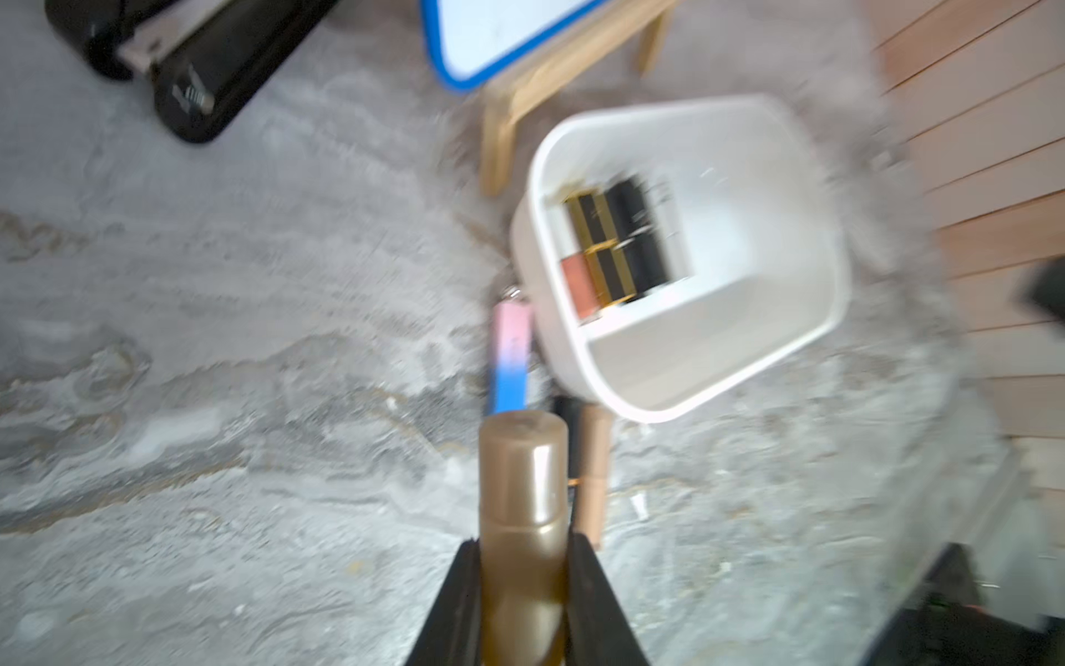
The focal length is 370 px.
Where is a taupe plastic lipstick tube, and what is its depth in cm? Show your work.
Pixel: (523, 438)
Edges: (480, 538), (567, 537)
Apparent size = √((567 - 480)² + (538 - 537)²) = 87 px
Actual size ≈ 1.9 cm
Distance = focal length × actual size / apparent size = 370 × 1.9 / 87 = 8.1 cm
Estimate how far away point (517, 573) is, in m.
0.076
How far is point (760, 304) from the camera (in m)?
0.306
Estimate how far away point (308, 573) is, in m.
0.185
